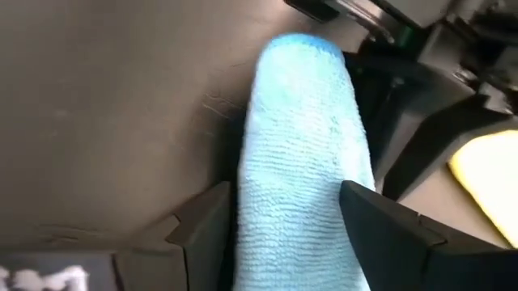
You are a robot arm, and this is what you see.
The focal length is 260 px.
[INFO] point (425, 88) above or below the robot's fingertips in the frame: above
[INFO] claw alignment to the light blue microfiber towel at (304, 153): right by 0.7cm; up by 1.6cm
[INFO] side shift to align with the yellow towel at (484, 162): right by 23.5cm
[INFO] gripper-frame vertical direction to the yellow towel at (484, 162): down
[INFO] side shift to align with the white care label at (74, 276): left by 3.6cm
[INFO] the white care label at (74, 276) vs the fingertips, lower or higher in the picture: lower
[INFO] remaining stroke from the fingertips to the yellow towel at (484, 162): 16.6cm
